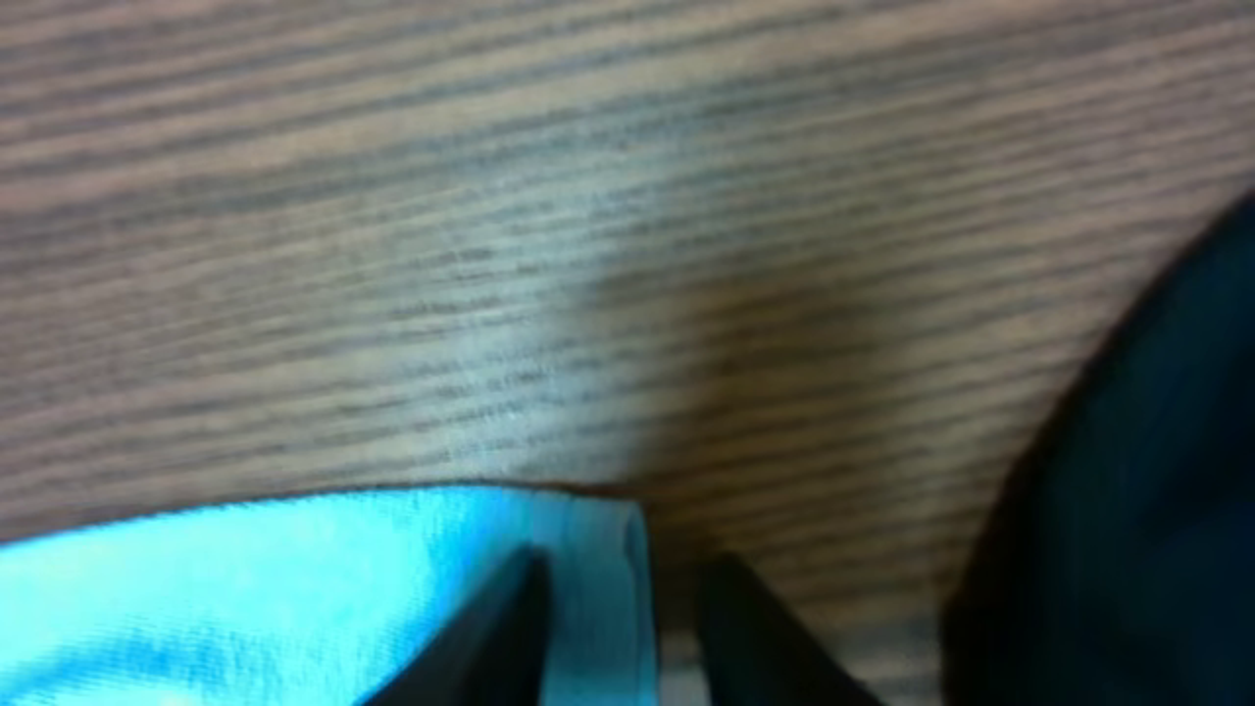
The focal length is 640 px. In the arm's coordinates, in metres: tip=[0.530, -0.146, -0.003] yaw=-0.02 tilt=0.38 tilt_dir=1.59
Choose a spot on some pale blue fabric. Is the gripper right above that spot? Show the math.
Pale blue fabric: pixel (271, 601)
Where the gripper would land: (620, 578)
Error right in the picture ≈ -0.055 m
Error up in the picture ≈ -0.005 m
Picture right, in the arm's axes = (cos(yaw), sin(yaw)) = (cos(-0.02), sin(-0.02)) = (1.000, -0.020)
Picture up, in the arm's axes = (-sin(yaw), cos(yaw)) = (0.020, 1.000)
Move = error right × picture right + error up × picture up = -0.055 × (1.000, -0.020) + (-0.005) × (0.020, 1.000) = (-0.055, -0.004) m
New position = tip + move = (0.530, -0.146) + (-0.055, -0.004) = (0.475, -0.150) m
Distance to move = √((-0.055)² + (-0.004)²) = 0.055 m
Lined up (within 0.02 m)? 0.055 ≥ 0.02, so no
